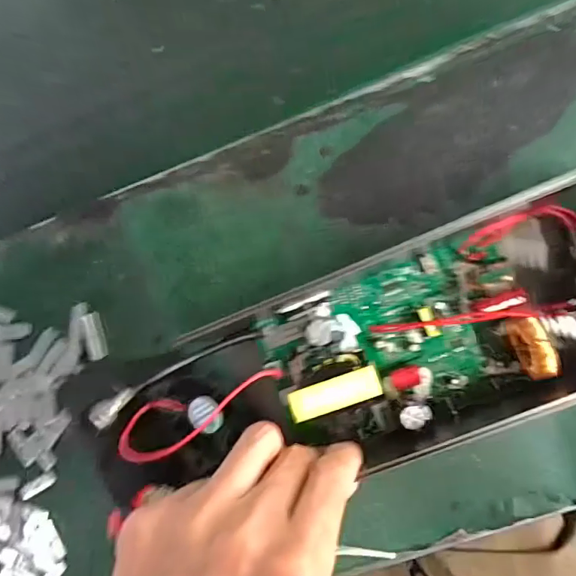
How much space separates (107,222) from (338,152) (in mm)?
160

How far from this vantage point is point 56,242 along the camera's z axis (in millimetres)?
319

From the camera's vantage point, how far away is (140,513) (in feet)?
0.540

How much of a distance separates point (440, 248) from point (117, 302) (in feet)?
0.690

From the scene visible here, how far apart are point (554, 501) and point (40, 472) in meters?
0.329

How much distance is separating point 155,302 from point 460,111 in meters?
0.226

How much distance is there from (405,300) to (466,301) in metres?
0.035

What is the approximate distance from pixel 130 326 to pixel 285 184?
137 mm

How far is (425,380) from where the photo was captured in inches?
9.85

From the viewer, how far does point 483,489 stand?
0.254 meters

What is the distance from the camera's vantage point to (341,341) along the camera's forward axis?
261 mm

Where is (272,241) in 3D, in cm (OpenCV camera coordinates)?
(-0.8, -2.9, 28.9)

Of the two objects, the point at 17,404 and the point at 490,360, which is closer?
the point at 490,360

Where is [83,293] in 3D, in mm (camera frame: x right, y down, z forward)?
(-135, 5, 311)

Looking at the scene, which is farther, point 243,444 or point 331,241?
point 331,241

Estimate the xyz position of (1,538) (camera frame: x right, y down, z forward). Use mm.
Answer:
(-188, 167, 304)

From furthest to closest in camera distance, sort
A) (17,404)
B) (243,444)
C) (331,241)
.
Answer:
1. (17,404)
2. (331,241)
3. (243,444)

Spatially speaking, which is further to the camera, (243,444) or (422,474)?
(422,474)

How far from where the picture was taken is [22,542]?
0.299 m

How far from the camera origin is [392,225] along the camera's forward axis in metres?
0.270

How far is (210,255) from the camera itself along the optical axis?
11.54 inches

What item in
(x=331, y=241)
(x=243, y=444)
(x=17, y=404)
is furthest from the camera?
(x=17, y=404)

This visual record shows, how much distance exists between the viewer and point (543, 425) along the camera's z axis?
0.251 metres
